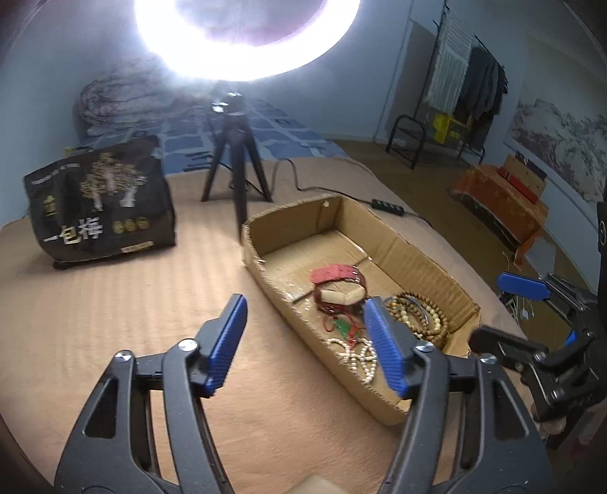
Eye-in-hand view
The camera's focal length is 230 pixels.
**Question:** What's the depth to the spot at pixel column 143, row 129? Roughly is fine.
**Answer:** Roughly 0.7 metres.

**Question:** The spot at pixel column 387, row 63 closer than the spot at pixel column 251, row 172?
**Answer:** No.

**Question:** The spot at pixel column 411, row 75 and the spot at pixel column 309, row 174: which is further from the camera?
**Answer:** The spot at pixel column 411, row 75.

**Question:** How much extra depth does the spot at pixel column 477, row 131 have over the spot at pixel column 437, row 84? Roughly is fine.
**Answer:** Roughly 0.4 metres.

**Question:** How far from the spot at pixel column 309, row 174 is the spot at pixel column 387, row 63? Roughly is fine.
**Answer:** Roughly 1.8 metres.

